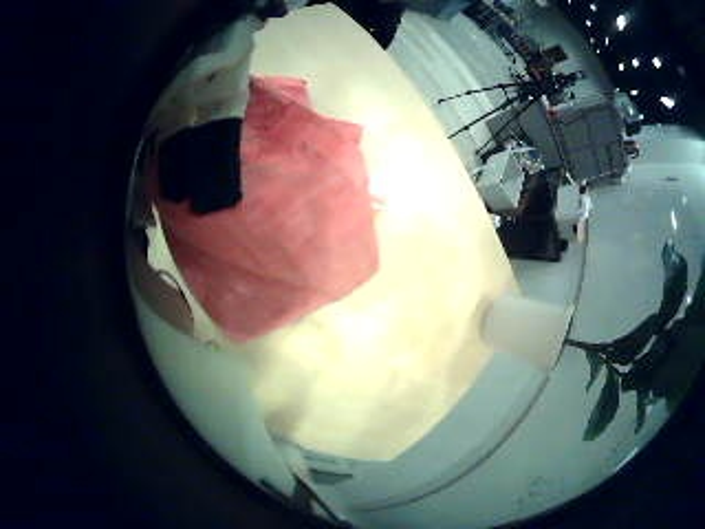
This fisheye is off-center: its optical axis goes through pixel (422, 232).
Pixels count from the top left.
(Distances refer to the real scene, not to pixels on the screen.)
Question: distance the spot at 540,360 and the spot at 569,239
Answer: around 983 millimetres

Question: Say how much deeper the spot at 567,228 sits than the spot at 349,309.
Answer: around 604 millimetres

Question: Which is the far one, the spot at 569,239 or the spot at 481,349?
Answer: the spot at 569,239

Question: Tell me how far into the scene the spot at 525,173 sits, measured from the camera.
Answer: around 1383 millimetres

